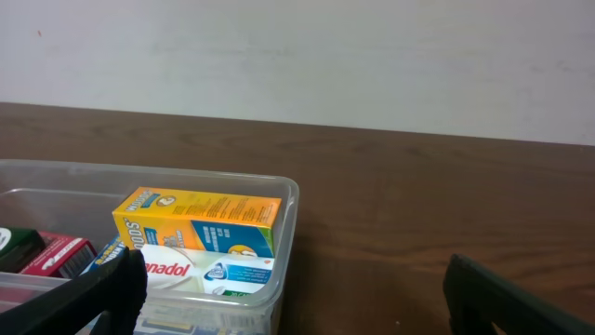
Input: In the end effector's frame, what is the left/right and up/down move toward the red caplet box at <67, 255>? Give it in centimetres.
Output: 19.4 to the left, 10.4 down
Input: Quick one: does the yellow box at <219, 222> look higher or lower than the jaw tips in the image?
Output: higher
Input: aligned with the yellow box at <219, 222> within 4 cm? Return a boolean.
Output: false
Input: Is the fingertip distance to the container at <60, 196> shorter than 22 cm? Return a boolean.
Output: false
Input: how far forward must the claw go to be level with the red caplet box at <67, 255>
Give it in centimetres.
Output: 12.7
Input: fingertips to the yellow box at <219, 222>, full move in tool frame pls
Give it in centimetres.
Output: 6.0 to the left, 6.8 down, 12.5 forward
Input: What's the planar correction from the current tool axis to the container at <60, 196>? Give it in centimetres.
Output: 24.5 to the left, 8.7 down
